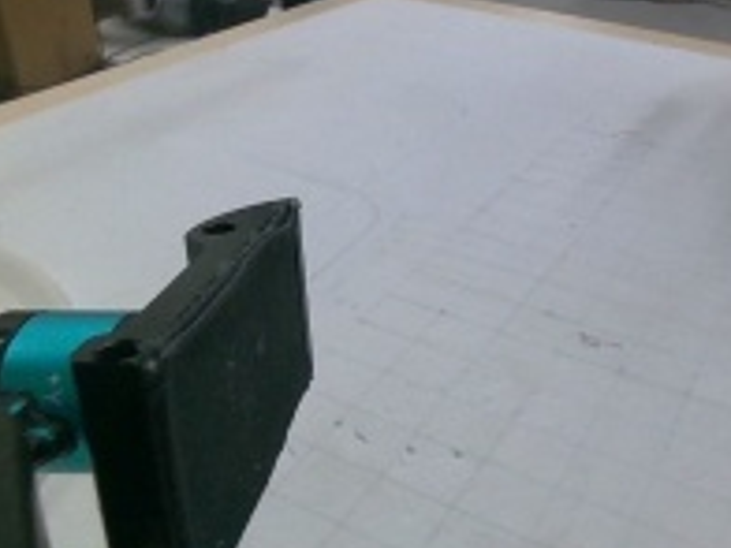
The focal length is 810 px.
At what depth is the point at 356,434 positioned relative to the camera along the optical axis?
258mm

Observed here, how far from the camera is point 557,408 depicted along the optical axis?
0.261 metres

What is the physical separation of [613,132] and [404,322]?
217 millimetres

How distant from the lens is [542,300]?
0.313 m

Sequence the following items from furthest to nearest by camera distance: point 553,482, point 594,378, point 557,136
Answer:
point 557,136 → point 594,378 → point 553,482

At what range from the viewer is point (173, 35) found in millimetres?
2500

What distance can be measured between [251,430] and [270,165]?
0.339m

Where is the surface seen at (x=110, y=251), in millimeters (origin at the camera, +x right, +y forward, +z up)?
(-101, 354, 10)

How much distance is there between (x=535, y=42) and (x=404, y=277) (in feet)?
1.093

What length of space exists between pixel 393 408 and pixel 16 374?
0.628ft

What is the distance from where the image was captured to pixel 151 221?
0.373 meters

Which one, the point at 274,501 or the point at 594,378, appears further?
the point at 594,378

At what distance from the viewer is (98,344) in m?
0.074

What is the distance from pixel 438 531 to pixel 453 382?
0.201 ft

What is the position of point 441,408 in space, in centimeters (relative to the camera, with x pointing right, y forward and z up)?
(2.5, 26.5, -4.3)

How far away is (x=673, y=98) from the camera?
19.32 inches

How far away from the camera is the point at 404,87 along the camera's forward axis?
50.8 cm

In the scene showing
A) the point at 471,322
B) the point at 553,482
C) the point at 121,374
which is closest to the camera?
the point at 121,374

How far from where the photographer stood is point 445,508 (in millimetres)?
232

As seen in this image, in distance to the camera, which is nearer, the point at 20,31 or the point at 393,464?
the point at 393,464

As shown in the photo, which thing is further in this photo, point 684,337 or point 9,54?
point 9,54

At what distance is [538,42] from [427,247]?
309 millimetres

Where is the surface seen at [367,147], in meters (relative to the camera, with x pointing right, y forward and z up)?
(0.002, 0.433, 0.067)
